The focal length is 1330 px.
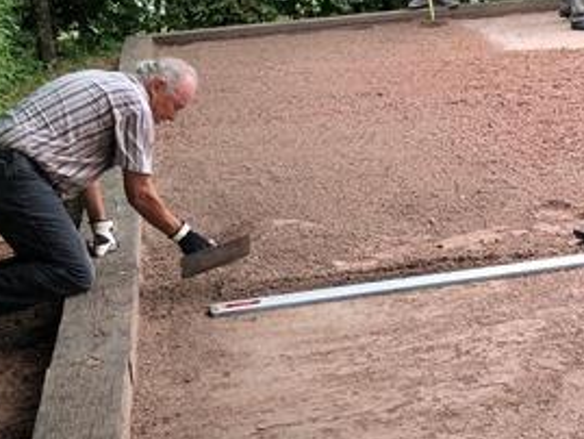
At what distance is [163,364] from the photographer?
5269mm

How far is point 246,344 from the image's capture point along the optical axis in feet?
17.7

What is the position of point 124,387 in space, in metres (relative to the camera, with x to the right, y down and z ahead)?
(-0.56, 0.57, 4.68)

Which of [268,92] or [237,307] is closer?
[237,307]

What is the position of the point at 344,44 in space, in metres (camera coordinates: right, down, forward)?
(0.53, -1.76, 13.50)

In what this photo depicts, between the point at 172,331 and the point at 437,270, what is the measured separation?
1249 millimetres

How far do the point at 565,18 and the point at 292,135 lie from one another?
18.7 ft

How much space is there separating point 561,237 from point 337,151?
8.45 ft

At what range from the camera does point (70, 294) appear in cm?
560

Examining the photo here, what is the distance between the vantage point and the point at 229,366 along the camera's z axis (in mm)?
5178

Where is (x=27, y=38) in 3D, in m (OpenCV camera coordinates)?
(-2.64, -1.84, 14.14)

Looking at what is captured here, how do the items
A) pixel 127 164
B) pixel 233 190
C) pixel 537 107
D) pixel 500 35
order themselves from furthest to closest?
pixel 500 35
pixel 537 107
pixel 233 190
pixel 127 164

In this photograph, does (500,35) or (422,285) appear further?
(500,35)

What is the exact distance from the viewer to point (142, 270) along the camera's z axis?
6.43 metres

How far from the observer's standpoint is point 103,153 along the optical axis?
18.3 feet

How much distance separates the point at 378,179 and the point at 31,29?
779cm

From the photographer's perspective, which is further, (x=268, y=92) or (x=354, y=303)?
(x=268, y=92)

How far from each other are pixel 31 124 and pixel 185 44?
9032 millimetres

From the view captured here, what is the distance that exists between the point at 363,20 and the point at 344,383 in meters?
10.3

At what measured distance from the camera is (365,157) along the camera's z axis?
8.40 m

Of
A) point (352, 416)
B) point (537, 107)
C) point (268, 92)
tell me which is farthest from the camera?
point (268, 92)

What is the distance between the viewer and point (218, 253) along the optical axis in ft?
19.6

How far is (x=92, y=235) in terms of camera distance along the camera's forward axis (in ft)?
20.9
